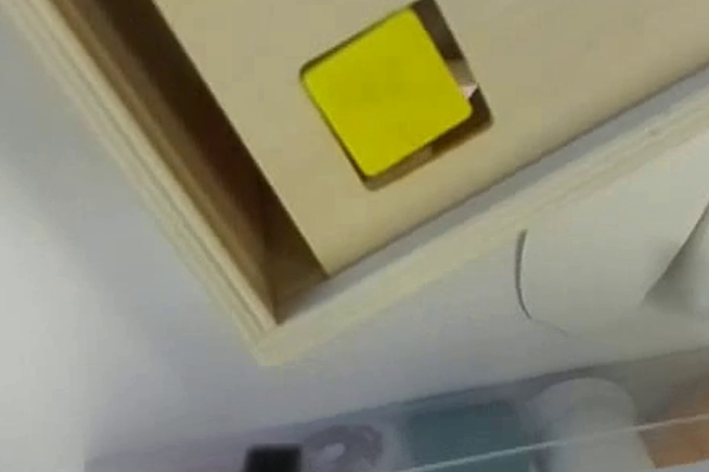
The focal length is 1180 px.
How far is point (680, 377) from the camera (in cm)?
46.5
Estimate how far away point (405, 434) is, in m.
0.456
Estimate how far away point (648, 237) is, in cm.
44.2
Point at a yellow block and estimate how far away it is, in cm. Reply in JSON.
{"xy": [389, 92], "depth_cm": 27.4}
